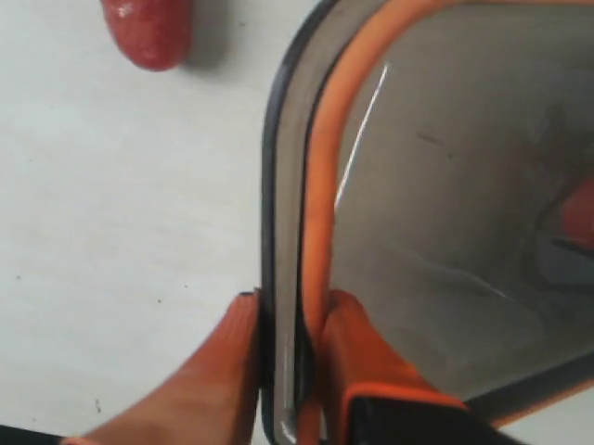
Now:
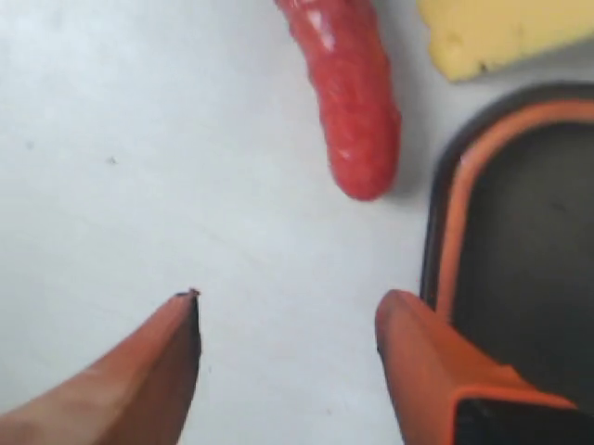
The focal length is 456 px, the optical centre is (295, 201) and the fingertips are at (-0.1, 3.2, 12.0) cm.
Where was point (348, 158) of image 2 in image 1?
[124, 17]
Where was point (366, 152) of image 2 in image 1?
[143, 8]
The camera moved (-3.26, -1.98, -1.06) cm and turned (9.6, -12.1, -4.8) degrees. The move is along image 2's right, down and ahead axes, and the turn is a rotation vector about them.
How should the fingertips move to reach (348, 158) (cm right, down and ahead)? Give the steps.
Same point in image 1: (124, 17)
Lens distortion: small
With the camera's turn undone = (124, 17) rotated by (-9.6, 12.1, 4.8) degrees = (244, 99)
Parallax in x = 244 - 348 = -104 px
Pixels from centre = 244 - 295 = -51 px
Depth = (focal length · move right - pixels from centre · move ahead) / parallax = (456 · (-3.26) - (-51) · (-1.06)) / (-104) = (-1486.56 - 54.06) / (-104) = -1540.62 / (-104) = 14.8 cm
Right of the camera = (x - centre x) · depth / focal length = (348 - 295) · 14.8 / 456 = 1.7 cm
Down from the camera = (y - centre y) · depth / focal length = (158 - 201) · 14.8 / 456 = -1.4 cm
From the fingertips = (right, down, depth) - fingertips = (1.7, -1.4, 14.8) - (-0.1, 3.2, 12.0) = (1.8, -4.6, 2.8) cm
If I closed now, would that point be between the fingertips? no
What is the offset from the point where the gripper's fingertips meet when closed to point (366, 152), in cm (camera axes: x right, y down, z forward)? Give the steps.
Same point in image 1: (143, 8)
Lens distortion: small
With the camera's turn undone = (143, 8) rotated by (-9.6, 12.1, 4.8) degrees = (262, 92)
Parallax in x = 262 - 366 = -104 px
Pixels from centre = 262 - 295 = -33 px
Depth = (focal length · move right - pixels from centre · move ahead) / parallax = (456 · (-3.26) - (-33) · (-1.06)) / (-104) = (-1486.56 - 34.98) / (-104) = -1521.54 / (-104) = 14.6 cm
Right of the camera = (x - centre x) · depth / focal length = (366 - 295) · 14.6 / 456 = 2.3 cm
Down from the camera = (y - centre y) · depth / focal length = (152 - 201) · 14.6 / 456 = -1.6 cm
From the fingertips = (right, down, depth) - fingertips = (2.3, -1.6, 14.6) - (-0.1, 3.2, 12.0) = (2.4, -4.8, 2.6) cm
If I closed now, would that point be between the fingertips? no
